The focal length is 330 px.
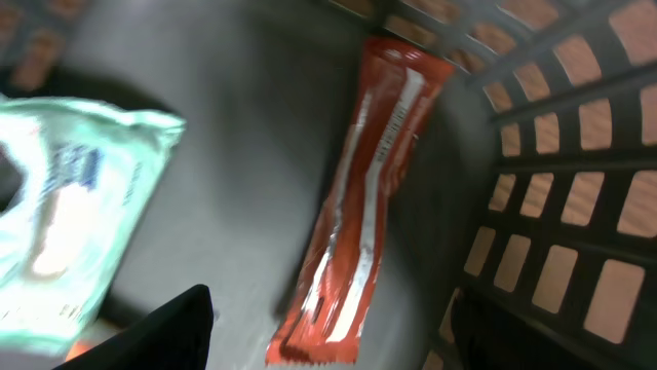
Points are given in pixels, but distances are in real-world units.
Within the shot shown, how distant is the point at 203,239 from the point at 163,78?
89 mm

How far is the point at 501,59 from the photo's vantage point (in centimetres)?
16.0

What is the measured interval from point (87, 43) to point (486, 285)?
23.3 cm

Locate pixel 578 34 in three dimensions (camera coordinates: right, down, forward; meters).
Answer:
(0.095, -0.058, 0.127)

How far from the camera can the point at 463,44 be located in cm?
16.6

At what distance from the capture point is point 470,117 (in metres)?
0.19

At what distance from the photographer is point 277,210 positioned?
18.6cm

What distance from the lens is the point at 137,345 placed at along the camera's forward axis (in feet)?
0.21

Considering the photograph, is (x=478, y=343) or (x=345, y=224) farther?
(x=345, y=224)

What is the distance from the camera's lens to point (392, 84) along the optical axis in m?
0.18

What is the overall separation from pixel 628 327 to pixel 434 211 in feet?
0.33

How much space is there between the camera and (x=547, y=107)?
0.15m

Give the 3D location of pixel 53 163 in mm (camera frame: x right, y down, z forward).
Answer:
(-112, -9, 133)

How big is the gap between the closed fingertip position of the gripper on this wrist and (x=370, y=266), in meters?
0.08

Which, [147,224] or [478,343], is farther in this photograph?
[147,224]

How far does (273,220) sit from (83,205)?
8.7cm

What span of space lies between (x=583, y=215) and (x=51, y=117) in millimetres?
217

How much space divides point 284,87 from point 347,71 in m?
0.04

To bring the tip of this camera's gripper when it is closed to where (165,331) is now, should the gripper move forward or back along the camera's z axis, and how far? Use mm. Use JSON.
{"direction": "back", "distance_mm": 23}

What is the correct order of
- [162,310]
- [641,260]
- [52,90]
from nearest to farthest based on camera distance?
[162,310] < [641,260] < [52,90]

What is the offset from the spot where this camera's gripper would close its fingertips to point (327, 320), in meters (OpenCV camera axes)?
(-0.001, 0.034, 0.072)

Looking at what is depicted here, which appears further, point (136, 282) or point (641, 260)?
point (136, 282)

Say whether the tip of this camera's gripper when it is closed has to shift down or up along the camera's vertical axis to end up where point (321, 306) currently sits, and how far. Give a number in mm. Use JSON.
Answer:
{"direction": "down", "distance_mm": 27}

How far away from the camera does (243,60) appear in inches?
7.20

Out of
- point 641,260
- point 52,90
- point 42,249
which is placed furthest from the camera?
point 52,90

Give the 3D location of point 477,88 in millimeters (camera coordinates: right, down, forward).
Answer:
(83, -54, 187)

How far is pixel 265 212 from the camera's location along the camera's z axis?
7.29 inches
